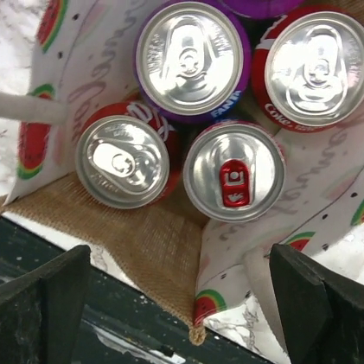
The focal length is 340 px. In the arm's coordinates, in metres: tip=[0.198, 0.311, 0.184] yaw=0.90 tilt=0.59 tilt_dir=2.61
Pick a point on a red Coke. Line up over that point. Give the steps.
Red Coke: at (317, 64)
Where the gripper would land: (203, 175)
Offset right in the picture: about 0.063 m
Offset up in the picture: about 0.081 m
Picture right, in the arm's axes = (cos(yaw), sin(yaw)) = (cos(0.90), sin(0.90)) = (0.622, 0.783)
Picture up, in the arm's axes = (-sin(yaw), cos(yaw)) = (-0.783, 0.622)
Move = offset right * picture right + offset up * picture up = 0.063 * (0.622, 0.783) + 0.081 * (-0.783, 0.622) = (-0.024, 0.100) m
Target = tip + move = (0.198, 0.311) + (-0.024, 0.100) = (0.174, 0.411) m
Length of the move = sqrt((-0.024)^2 + 0.100^2) = 0.103 m
Lined up to begin with (within 0.02 m)? 0.103 >= 0.02, so no
